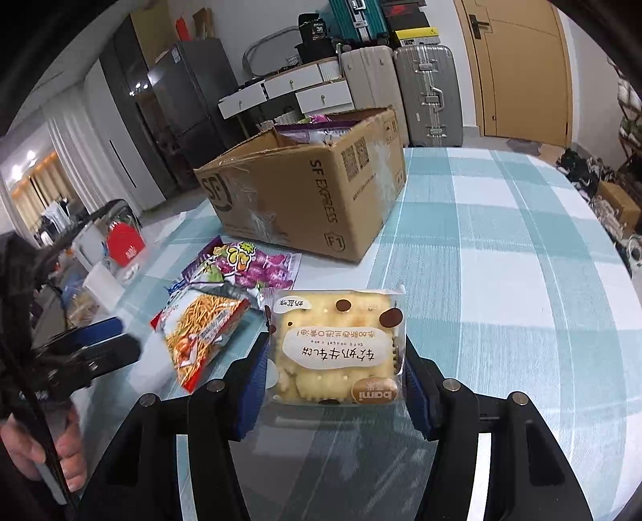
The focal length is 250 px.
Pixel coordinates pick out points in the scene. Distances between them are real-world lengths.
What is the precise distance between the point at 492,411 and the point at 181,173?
3.157m

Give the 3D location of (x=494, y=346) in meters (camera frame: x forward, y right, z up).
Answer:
(0.144, 0.116, -0.049)

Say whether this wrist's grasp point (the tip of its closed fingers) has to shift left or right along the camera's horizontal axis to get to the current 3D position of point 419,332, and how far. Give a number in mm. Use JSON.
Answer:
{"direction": "right", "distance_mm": 63}

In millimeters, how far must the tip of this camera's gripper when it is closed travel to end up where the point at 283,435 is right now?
82

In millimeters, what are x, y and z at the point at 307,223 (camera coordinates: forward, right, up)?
(224, -23, 50)

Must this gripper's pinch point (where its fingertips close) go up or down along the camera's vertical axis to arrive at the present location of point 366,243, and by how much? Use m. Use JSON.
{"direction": "up", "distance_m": 0.069}

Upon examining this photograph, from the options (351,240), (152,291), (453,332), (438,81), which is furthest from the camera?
(438,81)

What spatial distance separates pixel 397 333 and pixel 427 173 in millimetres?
304

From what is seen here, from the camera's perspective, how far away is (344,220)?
7.78 inches

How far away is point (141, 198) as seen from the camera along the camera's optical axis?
2.667 m

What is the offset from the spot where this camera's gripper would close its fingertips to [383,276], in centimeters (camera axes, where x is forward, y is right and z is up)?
(8.9, 4.5, 3.8)

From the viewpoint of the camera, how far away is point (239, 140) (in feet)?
6.322

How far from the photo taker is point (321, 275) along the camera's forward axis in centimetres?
23.9

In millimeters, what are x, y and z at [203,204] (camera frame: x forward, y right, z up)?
(518, -312, 177)

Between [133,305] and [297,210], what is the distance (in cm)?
34.6

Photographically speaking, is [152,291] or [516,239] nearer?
[516,239]

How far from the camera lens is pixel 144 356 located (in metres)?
0.229

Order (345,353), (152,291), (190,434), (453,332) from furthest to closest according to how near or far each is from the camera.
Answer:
1. (152,291)
2. (453,332)
3. (345,353)
4. (190,434)

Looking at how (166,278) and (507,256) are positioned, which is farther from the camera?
(166,278)

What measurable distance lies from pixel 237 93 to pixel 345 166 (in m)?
2.024

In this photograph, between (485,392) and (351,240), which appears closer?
(485,392)

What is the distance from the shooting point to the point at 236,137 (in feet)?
6.243

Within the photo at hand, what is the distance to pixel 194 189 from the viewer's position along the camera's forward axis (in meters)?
2.474

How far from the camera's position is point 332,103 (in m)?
1.409

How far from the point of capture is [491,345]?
146mm

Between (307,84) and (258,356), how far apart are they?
1865 millimetres

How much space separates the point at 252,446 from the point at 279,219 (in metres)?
0.207
